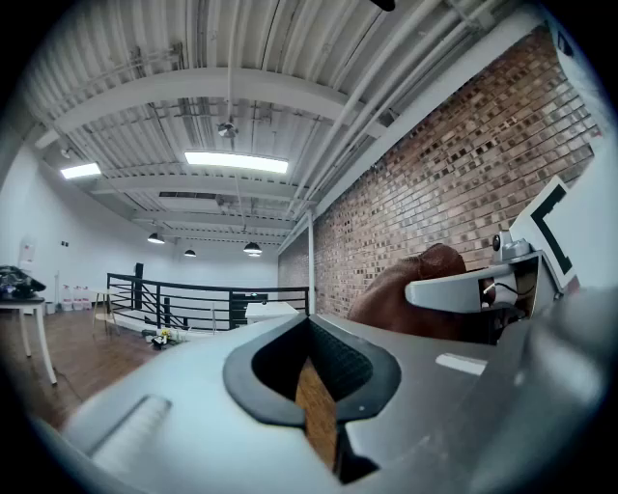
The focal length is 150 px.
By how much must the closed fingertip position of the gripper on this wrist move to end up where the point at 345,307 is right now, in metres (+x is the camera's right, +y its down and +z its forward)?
(0.487, 0.801, 1.732)

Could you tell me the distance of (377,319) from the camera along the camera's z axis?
0.14 metres

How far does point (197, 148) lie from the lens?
167.4 cm

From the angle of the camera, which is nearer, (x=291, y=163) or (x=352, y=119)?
(x=352, y=119)

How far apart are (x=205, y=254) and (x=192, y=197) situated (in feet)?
14.99

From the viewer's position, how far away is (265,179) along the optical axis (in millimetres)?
2659

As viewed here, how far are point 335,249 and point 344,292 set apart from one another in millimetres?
666

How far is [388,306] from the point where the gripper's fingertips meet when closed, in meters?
0.08

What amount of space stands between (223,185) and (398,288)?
9.893 ft

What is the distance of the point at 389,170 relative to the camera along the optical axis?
1.26m

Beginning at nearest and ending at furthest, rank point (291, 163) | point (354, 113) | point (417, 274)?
point (417, 274)
point (354, 113)
point (291, 163)

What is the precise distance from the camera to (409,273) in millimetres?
134

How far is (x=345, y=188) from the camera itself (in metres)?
2.03

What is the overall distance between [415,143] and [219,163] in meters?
1.98

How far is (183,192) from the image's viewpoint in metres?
2.44

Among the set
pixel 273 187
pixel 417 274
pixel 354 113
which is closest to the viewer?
pixel 417 274

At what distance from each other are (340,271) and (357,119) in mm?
1860

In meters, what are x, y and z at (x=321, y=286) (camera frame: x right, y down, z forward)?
(0.234, 0.777, 2.622)

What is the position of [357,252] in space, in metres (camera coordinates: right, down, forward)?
(0.598, 0.101, 1.713)

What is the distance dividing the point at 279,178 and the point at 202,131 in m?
1.52

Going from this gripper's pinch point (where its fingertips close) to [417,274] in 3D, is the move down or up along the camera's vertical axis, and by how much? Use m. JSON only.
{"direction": "up", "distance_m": 0.022}

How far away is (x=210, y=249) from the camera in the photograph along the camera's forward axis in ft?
20.42

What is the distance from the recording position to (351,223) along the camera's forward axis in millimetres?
1848

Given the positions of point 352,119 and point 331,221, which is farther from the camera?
point 331,221

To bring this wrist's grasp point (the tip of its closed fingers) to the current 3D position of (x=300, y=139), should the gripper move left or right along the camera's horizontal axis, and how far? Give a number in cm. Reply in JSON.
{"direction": "left", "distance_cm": 11.4}

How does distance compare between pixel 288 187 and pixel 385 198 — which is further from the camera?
pixel 288 187

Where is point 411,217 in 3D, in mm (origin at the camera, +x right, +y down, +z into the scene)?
(853, -219, 1049)
